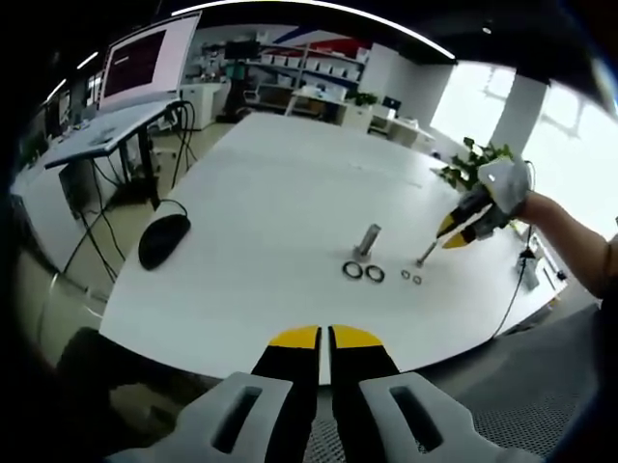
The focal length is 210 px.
range delta the spot at pixel [391, 176] minus the black mouse at [162, 240] ... 0.45 m
lens-to-white table at [289, 193] distance ... 0.44 m
the spot at pixel [490, 197] range from camera ... 0.24 m
viewer distance to the spot at pixel [406, 76] ... 3.74 m
deeper object, the spot at pixel [371, 118] vs the spot at pixel [191, 149] ... the spot at pixel [371, 118]
Euclidean distance the white table at [289, 193] to the spot at pixel [371, 118] ... 2.83 m
depth to the spot at pixel [323, 76] ... 3.96 m
